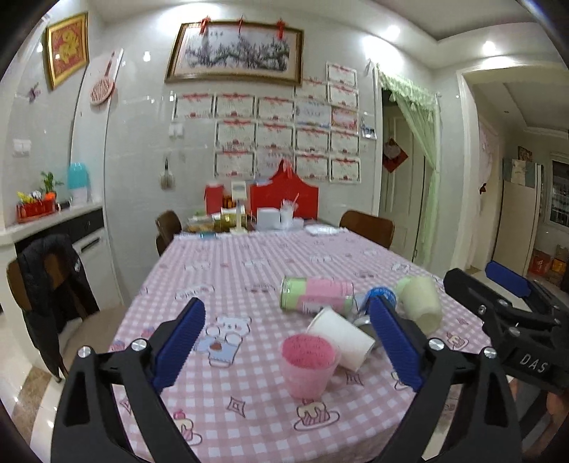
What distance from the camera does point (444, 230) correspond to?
6.340 ft

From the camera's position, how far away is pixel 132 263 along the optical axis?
1.306m

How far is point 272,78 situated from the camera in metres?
1.234

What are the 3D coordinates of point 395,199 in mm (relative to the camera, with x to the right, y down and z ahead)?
(1293, -455, 2332)

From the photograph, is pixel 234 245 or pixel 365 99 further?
pixel 365 99

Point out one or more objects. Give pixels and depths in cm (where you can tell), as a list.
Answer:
- white paper cup (343, 340): 26.2 cm
- pink plastic cup (308, 365)
- pale green cup (421, 303): 32.1 cm
- pink-and-green can (315, 294): 38.4 cm

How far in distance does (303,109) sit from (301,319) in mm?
1456

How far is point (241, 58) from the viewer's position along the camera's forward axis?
1.131 metres

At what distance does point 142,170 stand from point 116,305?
1013 millimetres

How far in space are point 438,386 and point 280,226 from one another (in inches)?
41.36

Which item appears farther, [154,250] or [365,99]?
[365,99]

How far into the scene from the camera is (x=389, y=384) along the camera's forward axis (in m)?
0.230

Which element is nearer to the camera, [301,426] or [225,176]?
[301,426]

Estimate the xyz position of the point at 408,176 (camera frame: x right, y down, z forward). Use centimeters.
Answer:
(139.2, -69.9, 215.6)

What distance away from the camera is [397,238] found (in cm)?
239.3

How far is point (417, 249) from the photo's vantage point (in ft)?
7.239

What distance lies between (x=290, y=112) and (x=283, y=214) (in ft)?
2.600

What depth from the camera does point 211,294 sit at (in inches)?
18.31
